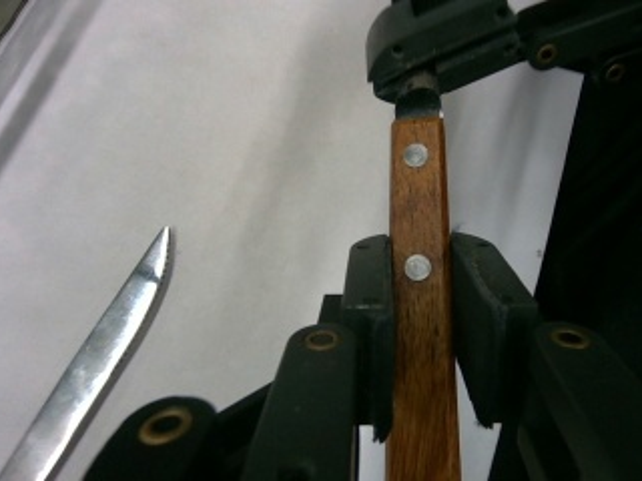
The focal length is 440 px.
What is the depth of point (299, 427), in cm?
5.0
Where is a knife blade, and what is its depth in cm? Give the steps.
Pixel: (99, 351)
Opposite edges: (79, 351), (118, 375)
Span in the image = √((118 - 79)² + (375 - 351)²) = 46 px
Physical span ≈ 1.7 cm
Depth = focal length × physical span / span in the image = 440 × 1.7 / 46 = 16.3 cm
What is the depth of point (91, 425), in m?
0.153
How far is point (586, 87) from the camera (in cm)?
22.1
